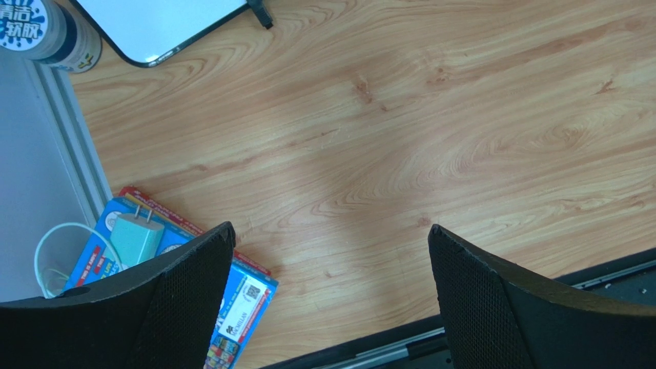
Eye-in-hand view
Query: Moving 52 centimetres along the pointing direction, do the gripper's fingertips overshoot the black strip at (62, 53)?
[A] Yes
[B] No
Result: A
Query: what sideways direction should the black strip at (62, 53) move in to be centred in the image horizontally?
[A] left
[B] right
Result: B
Query: In the camera image, which side of the small bottle at (46, 35) is the hand on: right or left?
[A] left
[B] right
Result: B
